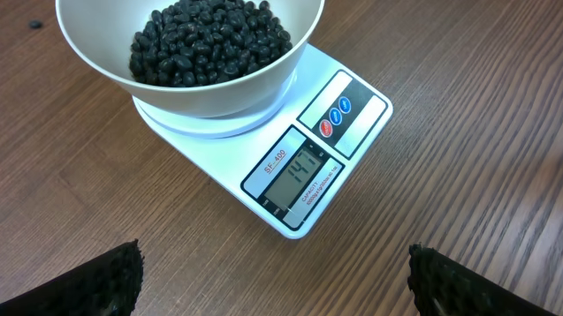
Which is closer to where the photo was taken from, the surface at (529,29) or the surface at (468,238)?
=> Between the surface at (529,29) and the surface at (468,238), the one that comes first in depth is the surface at (468,238).
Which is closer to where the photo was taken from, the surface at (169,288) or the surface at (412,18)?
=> Between the surface at (169,288) and the surface at (412,18), the one that comes first in depth is the surface at (169,288).
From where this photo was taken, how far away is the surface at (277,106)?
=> The camera sees the surface at (277,106) at a depth of 234 mm.
